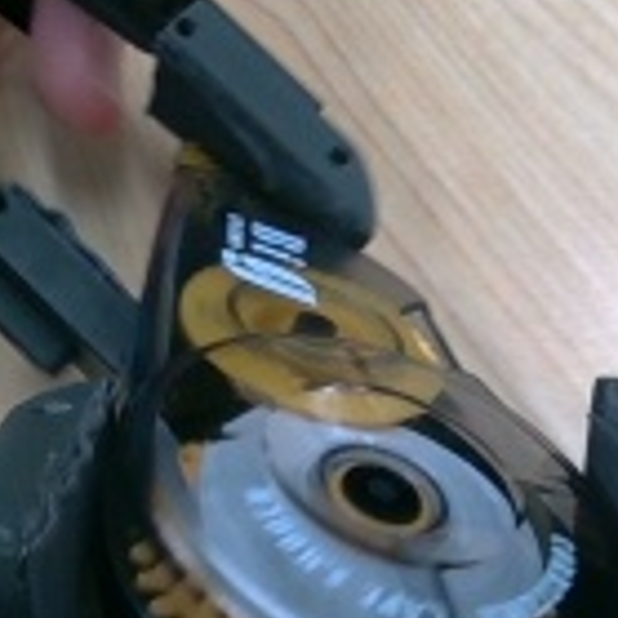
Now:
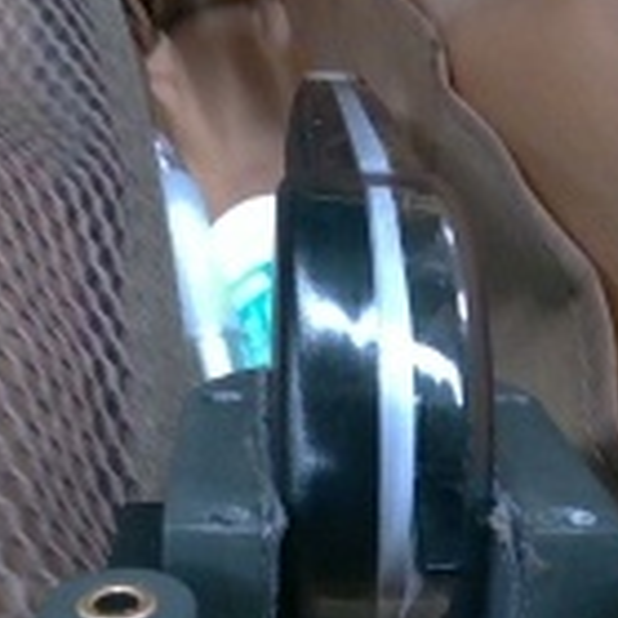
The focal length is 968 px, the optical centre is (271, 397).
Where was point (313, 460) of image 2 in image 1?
moved
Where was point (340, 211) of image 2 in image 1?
moved
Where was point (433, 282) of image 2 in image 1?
moved
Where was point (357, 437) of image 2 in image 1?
moved
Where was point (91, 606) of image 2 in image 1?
on the gripper
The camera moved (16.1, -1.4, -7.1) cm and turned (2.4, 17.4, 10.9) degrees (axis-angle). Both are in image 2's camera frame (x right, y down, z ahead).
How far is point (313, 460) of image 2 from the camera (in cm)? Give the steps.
Match in image 1: it moved, so can't triangulate
Depth ≈ 8.1 cm
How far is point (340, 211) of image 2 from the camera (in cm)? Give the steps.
Match in image 1: it moved, so can't triangulate
Depth ≈ 8.7 cm
